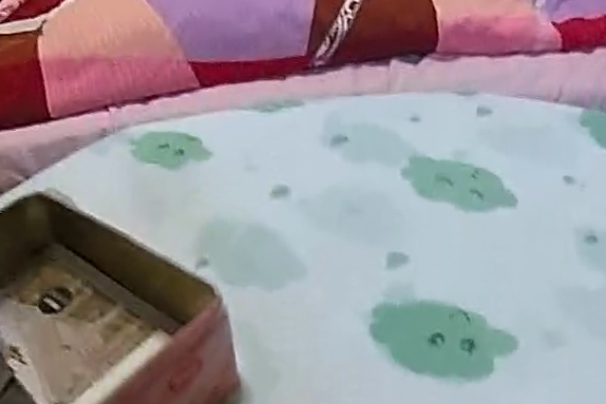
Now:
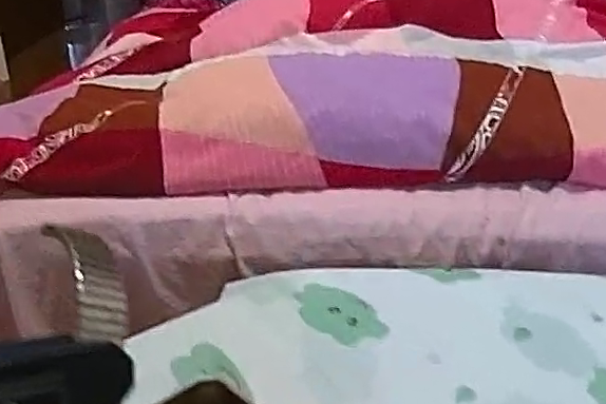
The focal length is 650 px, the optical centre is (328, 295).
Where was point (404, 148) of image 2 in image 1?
[269, 39]
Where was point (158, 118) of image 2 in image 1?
[38, 51]
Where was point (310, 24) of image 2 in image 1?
out of view
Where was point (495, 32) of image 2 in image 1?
out of view
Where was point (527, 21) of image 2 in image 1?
out of view
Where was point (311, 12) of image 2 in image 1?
out of view
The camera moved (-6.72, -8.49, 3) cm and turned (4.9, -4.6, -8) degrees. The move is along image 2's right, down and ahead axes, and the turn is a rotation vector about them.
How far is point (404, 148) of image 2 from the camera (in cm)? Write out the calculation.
In image 1: (269, 39)
Lens distortion: too large to triangulate
Estimated depth ≈ 82.9 cm
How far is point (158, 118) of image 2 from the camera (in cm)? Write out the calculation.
In image 1: (38, 51)
Lens distortion: too large to triangulate
Estimated depth ≈ 83.5 cm
